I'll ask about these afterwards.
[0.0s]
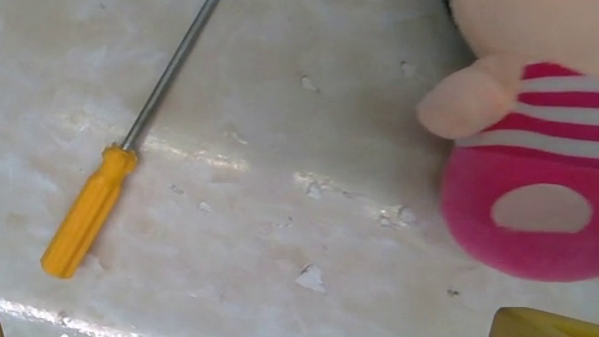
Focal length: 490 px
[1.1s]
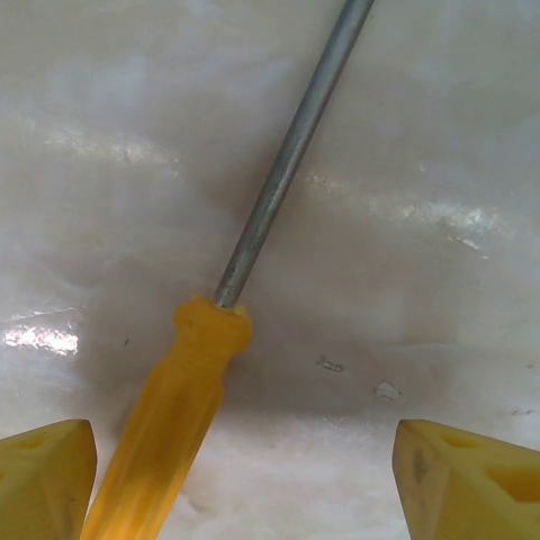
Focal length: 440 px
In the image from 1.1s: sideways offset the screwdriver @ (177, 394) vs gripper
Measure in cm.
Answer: 1.5 cm left.
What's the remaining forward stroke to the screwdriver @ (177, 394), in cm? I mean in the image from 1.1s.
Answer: 0.8 cm.
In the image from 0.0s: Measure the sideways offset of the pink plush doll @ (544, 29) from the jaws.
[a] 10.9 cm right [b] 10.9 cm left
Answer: [a] 10.9 cm right
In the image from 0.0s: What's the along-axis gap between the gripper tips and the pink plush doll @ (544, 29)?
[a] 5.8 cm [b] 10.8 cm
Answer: [b] 10.8 cm
